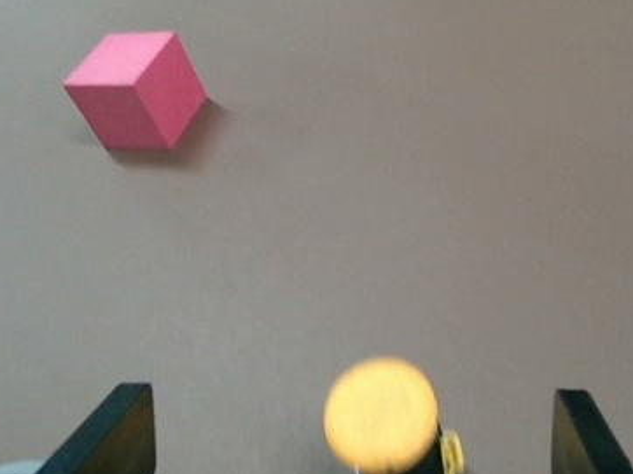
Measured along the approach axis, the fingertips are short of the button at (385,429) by 4.8 centimeters.
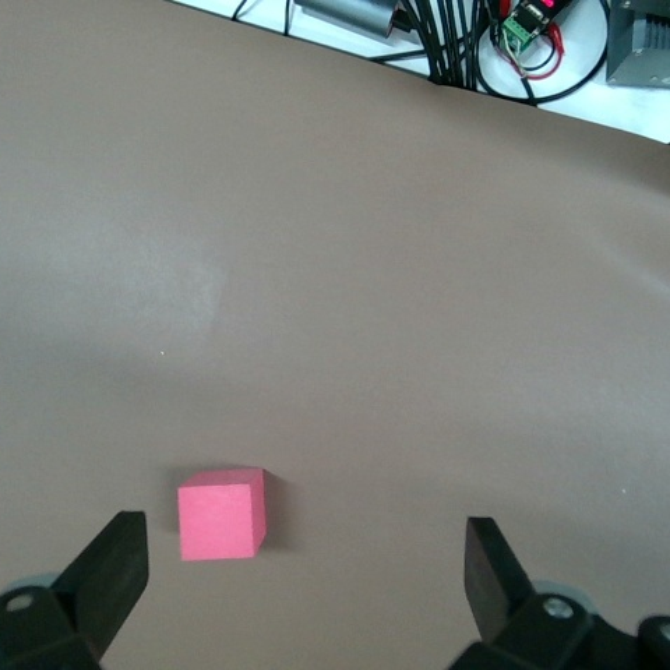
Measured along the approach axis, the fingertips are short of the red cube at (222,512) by 25.8 centimeters.
